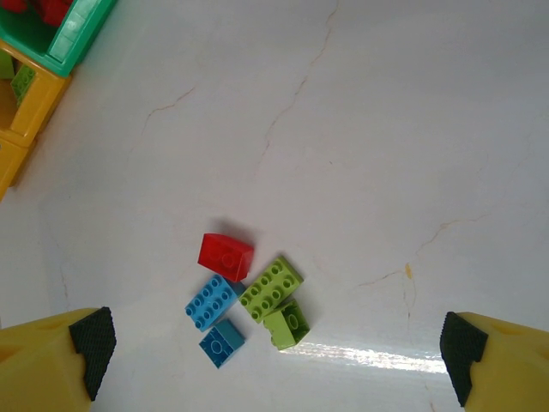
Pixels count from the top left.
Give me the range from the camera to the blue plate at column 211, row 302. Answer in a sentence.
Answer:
Its depth is about 0.330 metres.
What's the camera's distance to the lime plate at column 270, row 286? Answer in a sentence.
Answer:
Its depth is about 0.311 metres.
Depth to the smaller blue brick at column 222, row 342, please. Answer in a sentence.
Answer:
It's roughly 0.329 metres from the lens.
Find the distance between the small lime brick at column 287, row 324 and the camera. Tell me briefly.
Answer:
Maybe 0.289 metres.
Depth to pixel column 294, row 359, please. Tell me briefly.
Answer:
Roughly 0.315 metres.
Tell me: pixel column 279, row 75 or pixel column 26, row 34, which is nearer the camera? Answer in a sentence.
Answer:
The nearer one is pixel column 279, row 75.
